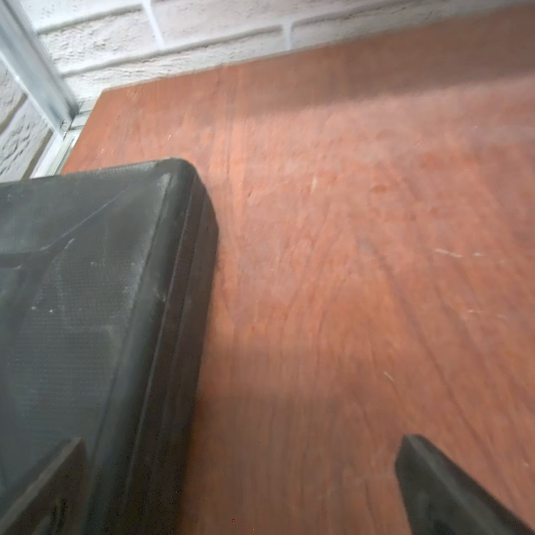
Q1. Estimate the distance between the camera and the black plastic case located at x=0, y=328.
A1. 14 cm.

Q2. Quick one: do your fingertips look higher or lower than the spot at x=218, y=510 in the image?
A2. Higher.

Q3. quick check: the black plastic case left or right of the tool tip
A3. Left.

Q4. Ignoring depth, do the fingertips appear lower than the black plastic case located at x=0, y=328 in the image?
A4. Yes.

